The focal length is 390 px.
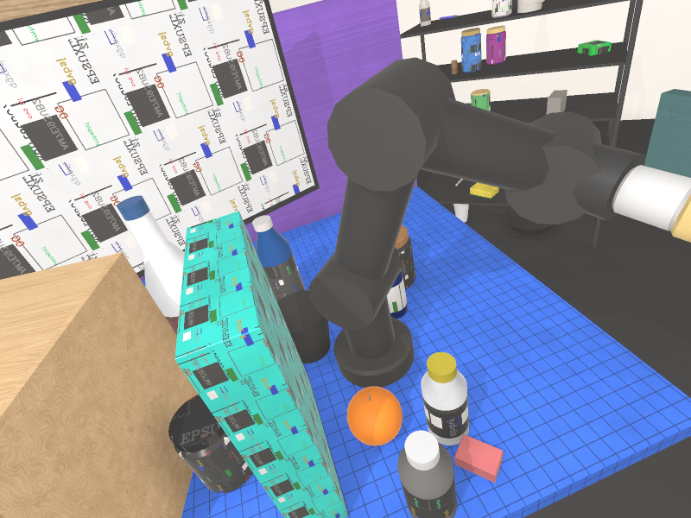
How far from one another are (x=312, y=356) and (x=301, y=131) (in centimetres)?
41.0

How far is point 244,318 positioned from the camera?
0.264 metres

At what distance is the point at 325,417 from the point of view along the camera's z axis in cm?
51.6

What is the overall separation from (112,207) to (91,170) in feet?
0.195

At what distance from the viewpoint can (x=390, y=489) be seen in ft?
1.400

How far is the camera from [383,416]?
1.441 feet

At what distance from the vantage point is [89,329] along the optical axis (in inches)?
14.62

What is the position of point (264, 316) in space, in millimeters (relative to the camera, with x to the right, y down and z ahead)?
(-62, 44, 302)

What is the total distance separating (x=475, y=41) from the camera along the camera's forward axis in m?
1.488

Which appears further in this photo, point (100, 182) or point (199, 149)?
point (199, 149)

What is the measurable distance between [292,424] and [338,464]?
19.0 cm

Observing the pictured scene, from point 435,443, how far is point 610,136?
1.793 m

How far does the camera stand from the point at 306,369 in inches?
23.20

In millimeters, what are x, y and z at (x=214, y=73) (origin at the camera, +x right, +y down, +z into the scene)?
(-202, -287, 604)

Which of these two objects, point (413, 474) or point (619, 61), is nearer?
point (413, 474)

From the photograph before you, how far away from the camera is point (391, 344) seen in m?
0.539

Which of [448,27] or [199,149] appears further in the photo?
[448,27]
